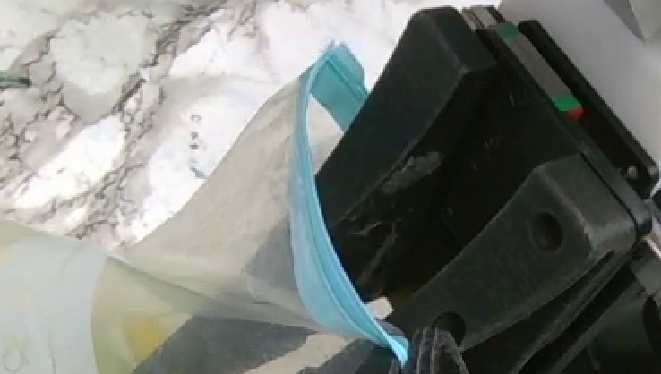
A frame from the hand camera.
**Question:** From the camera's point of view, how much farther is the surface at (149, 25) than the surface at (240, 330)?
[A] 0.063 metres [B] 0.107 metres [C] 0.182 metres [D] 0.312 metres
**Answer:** [D]

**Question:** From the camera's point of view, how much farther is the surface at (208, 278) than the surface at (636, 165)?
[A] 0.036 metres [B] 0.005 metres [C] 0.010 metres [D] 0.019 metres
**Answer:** [A]

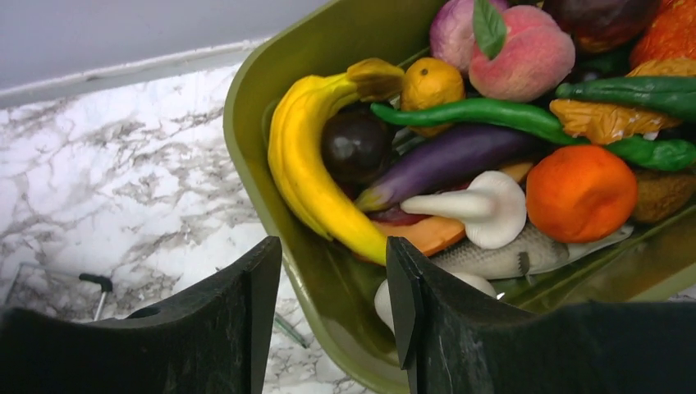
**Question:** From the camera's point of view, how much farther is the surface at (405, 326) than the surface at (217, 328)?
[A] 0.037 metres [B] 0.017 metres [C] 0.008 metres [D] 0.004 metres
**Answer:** [A]

